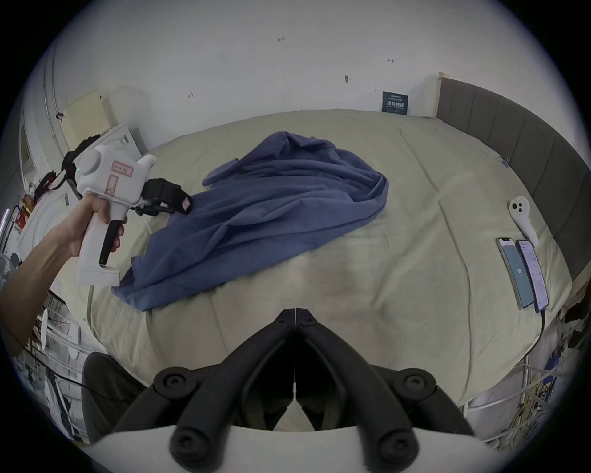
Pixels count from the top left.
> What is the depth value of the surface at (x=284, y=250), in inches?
About 8.2 in from the camera.
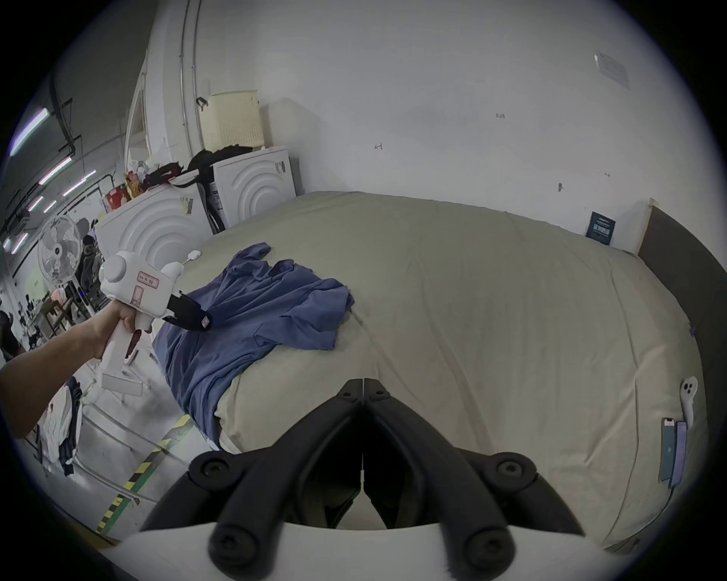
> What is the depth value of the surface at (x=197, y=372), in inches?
About 10.9 in from the camera.
